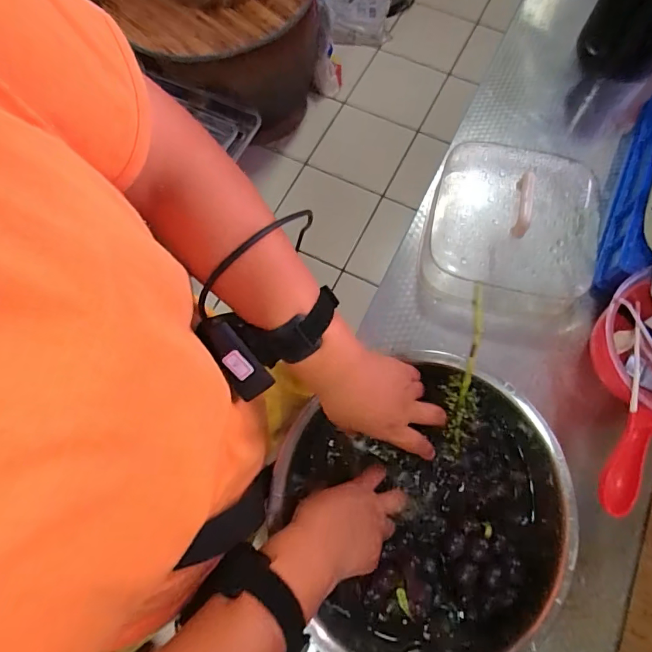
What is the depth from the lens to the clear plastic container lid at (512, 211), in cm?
54.7
